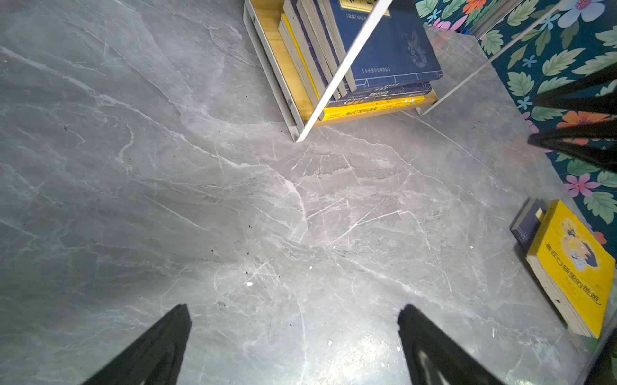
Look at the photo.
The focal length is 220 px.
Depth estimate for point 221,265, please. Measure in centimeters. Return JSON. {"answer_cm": 22}
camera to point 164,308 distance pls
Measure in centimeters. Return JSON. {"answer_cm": 19}
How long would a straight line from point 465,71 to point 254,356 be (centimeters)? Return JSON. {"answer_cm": 74}
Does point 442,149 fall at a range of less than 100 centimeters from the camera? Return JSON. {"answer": true}
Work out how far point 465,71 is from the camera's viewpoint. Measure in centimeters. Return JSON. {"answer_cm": 55}
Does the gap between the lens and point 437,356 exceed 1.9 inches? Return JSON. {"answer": true}
